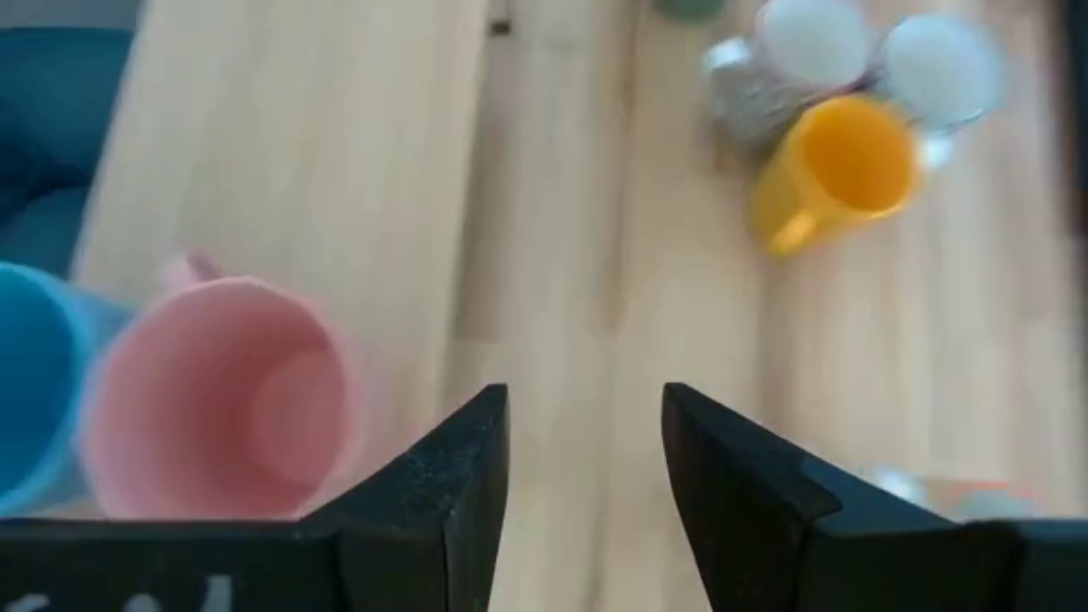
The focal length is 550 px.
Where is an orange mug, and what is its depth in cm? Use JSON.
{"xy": [837, 184], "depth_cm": 43.0}
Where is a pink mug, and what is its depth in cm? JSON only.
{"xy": [232, 432], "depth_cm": 25.5}
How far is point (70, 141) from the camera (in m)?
0.489
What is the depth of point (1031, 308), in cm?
45.4
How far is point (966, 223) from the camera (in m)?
0.468
